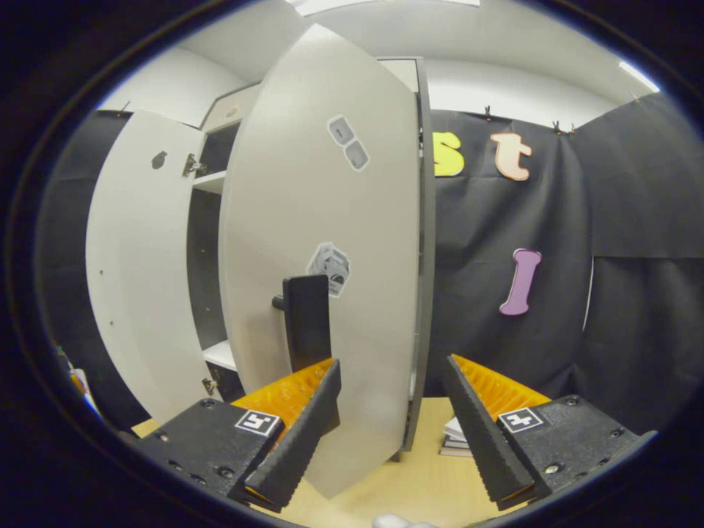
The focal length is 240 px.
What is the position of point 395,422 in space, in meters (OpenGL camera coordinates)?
(0.068, -0.335, -0.339)

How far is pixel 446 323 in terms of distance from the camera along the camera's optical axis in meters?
0.802

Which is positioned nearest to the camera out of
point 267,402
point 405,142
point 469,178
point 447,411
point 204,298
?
point 267,402

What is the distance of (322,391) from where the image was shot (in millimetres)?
106

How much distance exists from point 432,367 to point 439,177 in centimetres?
86.7

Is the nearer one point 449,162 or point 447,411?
point 447,411

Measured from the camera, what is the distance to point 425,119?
0.292 metres

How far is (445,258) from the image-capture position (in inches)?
32.06

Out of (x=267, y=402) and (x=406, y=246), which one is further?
(x=406, y=246)

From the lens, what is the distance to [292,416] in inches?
3.10

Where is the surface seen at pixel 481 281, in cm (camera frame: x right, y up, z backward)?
(47.2, -7.1, -76.5)

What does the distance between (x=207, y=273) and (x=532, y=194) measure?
1136mm

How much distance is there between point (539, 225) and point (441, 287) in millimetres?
487

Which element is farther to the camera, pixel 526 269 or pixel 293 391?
pixel 526 269

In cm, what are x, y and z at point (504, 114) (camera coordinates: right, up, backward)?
(68.3, 82.9, -71.2)

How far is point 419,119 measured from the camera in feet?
0.965

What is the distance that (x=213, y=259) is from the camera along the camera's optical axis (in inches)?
20.75

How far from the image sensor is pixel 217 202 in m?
0.514

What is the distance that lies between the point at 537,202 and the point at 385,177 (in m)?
0.789

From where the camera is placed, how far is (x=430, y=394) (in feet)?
2.653

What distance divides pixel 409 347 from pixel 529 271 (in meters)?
0.695

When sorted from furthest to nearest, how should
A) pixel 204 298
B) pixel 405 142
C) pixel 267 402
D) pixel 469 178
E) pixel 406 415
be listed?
pixel 469 178, pixel 204 298, pixel 406 415, pixel 405 142, pixel 267 402

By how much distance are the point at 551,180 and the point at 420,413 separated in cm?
117.2
